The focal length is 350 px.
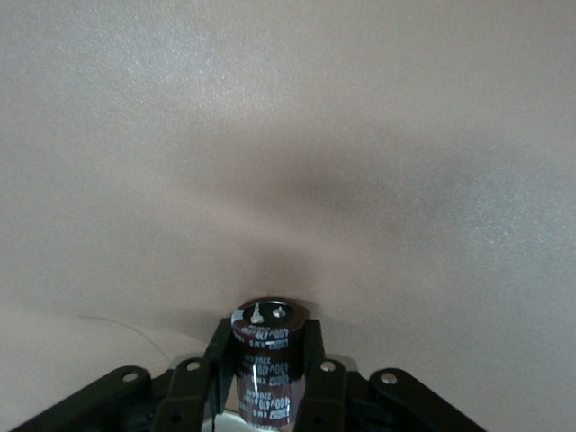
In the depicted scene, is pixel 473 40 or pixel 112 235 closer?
pixel 473 40

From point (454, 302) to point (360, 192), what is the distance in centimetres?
6.8

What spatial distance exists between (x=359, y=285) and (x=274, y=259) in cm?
4.0

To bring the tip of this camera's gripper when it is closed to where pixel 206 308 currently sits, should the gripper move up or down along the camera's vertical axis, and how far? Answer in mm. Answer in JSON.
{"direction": "up", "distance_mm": 22}

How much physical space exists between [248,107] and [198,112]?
20 mm

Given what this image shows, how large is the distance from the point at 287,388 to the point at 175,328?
60mm

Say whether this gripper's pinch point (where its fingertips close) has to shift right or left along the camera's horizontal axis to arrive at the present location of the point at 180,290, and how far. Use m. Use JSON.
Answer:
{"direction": "left", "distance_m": 0.040}

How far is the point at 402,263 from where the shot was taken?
6.05 inches

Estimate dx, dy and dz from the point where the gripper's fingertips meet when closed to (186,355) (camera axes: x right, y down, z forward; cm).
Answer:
(-4.0, 0.3, 0.2)

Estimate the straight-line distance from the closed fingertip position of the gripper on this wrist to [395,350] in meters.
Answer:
0.060

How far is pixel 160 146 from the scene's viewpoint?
142mm

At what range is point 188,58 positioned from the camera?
5.25 inches

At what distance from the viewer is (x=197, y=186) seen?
0.146 meters

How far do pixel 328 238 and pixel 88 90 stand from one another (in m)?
0.114

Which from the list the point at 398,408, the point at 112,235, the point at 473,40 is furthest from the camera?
the point at 112,235

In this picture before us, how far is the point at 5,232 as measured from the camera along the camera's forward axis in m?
0.152

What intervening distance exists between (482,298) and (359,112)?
0.101m

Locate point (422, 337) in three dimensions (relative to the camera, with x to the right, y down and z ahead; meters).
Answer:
(0.062, 0.055, 0.163)

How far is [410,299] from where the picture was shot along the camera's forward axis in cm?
15.8

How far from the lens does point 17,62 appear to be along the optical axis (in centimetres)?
13.4

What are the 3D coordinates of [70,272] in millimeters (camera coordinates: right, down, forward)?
(-100, 24, 156)

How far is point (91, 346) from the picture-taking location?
0.166 meters

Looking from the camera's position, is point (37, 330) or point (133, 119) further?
point (37, 330)

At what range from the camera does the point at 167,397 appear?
0.312ft

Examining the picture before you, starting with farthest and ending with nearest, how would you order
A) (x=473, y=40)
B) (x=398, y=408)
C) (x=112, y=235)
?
(x=112, y=235) > (x=473, y=40) > (x=398, y=408)

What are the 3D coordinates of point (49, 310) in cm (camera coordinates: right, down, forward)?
(-11.3, 4.2, 16.2)

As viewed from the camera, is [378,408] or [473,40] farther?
[473,40]
